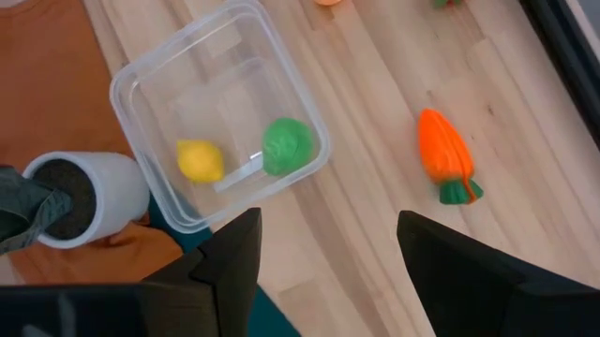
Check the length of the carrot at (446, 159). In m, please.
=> 0.091 m
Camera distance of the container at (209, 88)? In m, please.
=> 0.344 m
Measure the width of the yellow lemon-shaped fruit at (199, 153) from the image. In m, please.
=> 0.043 m
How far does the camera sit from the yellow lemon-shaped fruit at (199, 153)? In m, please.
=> 0.301 m
